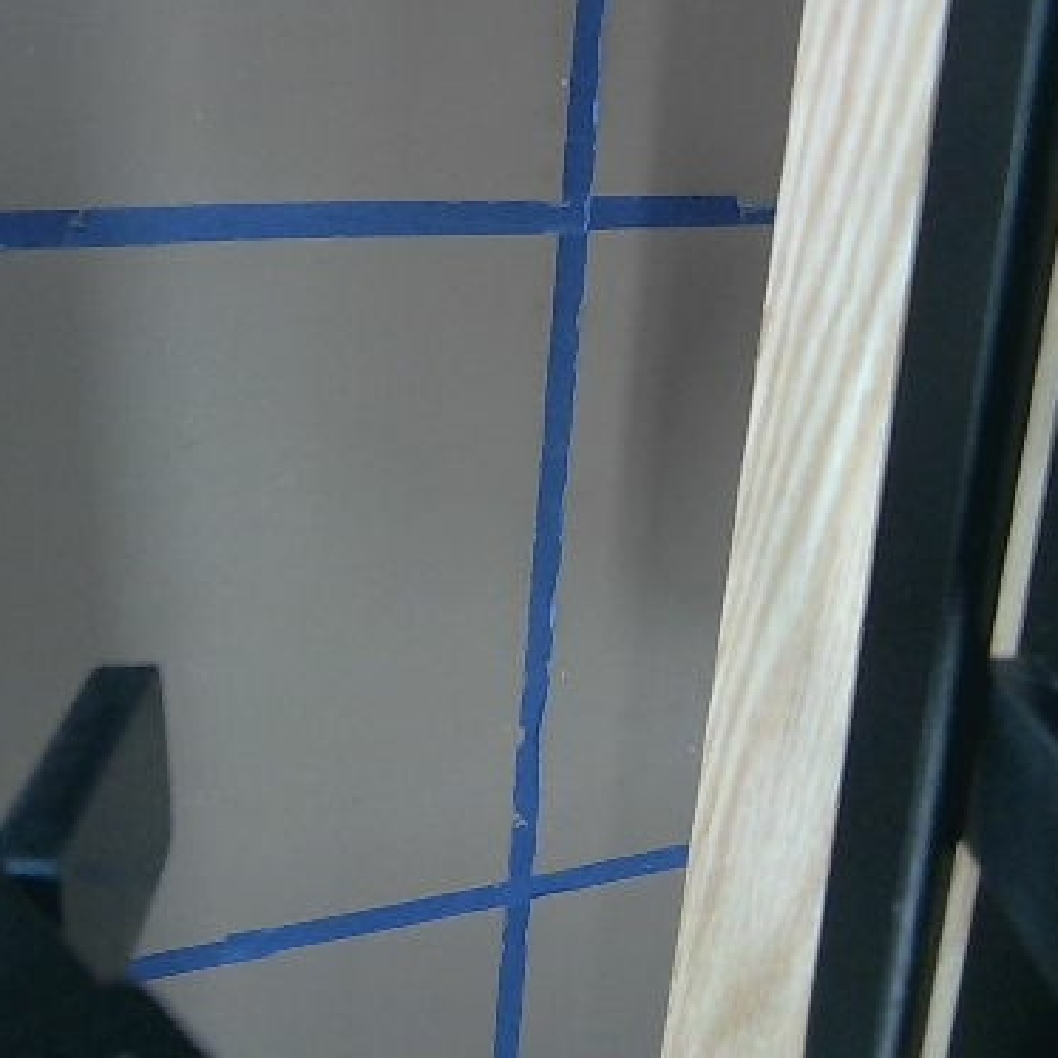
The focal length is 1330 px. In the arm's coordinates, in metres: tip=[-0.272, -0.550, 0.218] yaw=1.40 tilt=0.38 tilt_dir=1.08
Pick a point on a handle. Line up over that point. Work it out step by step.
Handle: pixel (971, 407)
Spot straight below the gripper: (236, 278)
Offset right in the image ≈ 0.027 m
Offset up in the image ≈ 0.044 m, after correcting for the viewing angle (in raw pixels, the point is below the landing spot)
Image right, in the arm's axes = (cos(yaw), sin(yaw)) = (cos(1.40), sin(1.40)) = (0.170, 0.985)
Image up, in the arm's axes = (-sin(yaw), cos(yaw)) = (-0.985, 0.170)
Move = offset right × image right + offset up × image up = 0.027 × (0.170, 0.985) + 0.044 × (-0.985, 0.170) = (-0.039, 0.034) m
Goal = tip + move = (-0.272, -0.550) + (-0.039, 0.034) = (-0.311, -0.516) m
Length of the move = √((-0.039)² + 0.034²) = 0.052 m
Already lined up (within 0.02 m)? 0.052 ≥ 0.02, so no
